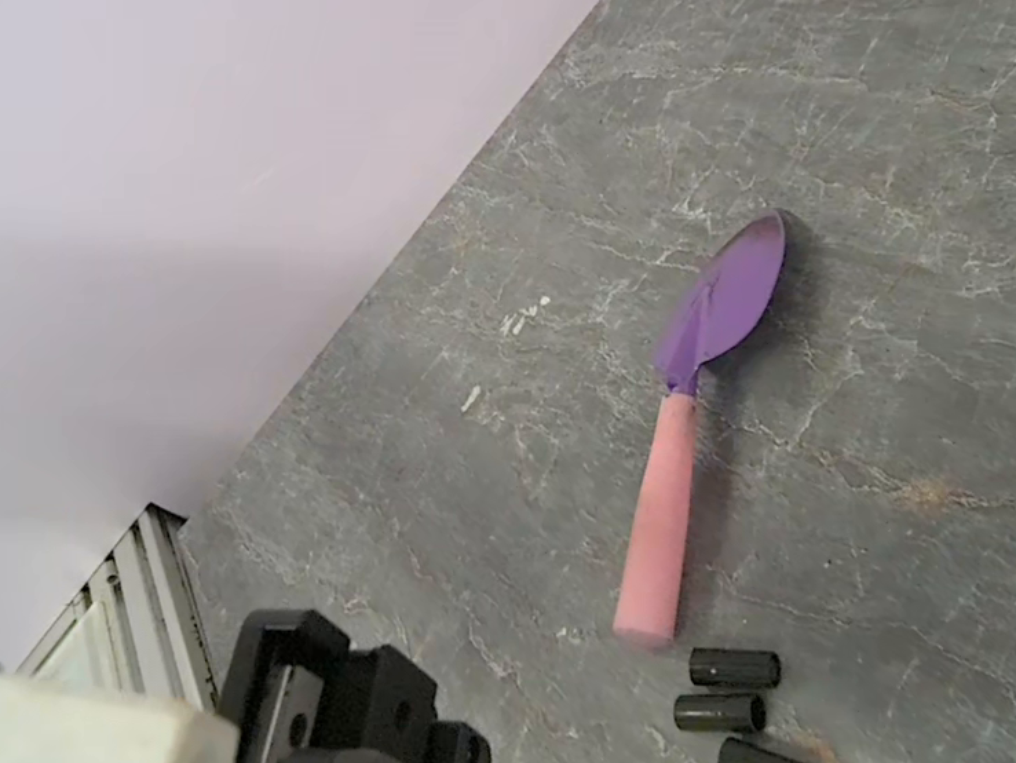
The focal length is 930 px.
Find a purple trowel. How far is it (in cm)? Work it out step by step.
Pixel: (726, 305)
Edges: (623, 637), (741, 230)
Span in the image = √((741 − 623)² + (637 − 230)²) = 424 px
Actual span ≈ 19.7 cm
Depth = focal length × actual span ÷ span in the image = 930 × 19.7 ÷ 424 = 43.2 cm
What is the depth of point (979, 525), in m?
0.337
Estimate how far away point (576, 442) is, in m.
0.474
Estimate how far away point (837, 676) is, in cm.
34.3
